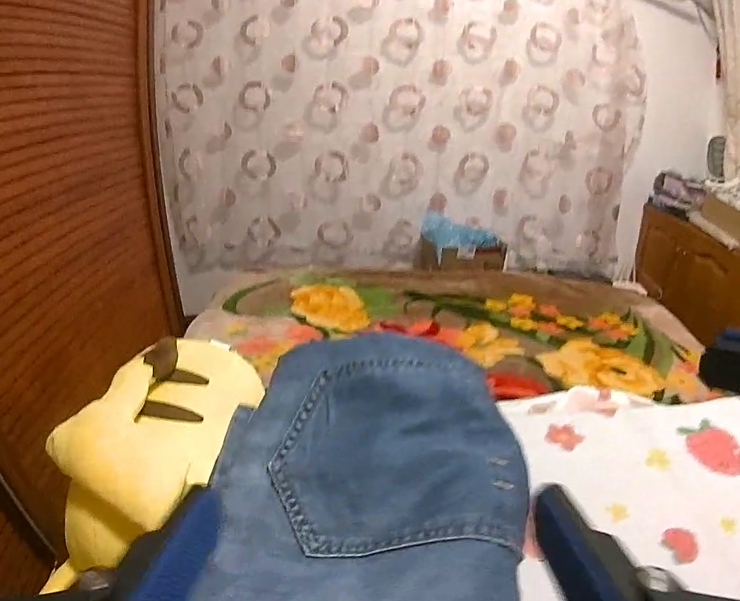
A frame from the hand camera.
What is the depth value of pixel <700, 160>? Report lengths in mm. It's about 1780 mm away.
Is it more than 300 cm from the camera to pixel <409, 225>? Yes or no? No.
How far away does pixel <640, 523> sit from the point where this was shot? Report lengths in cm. Estimated at 24.4 cm.
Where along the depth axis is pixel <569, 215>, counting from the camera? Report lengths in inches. Looks like 76.8 in.
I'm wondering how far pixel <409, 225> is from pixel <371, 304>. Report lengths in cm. Roughly 92.2 cm.
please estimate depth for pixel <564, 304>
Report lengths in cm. Approximately 123.4 cm.
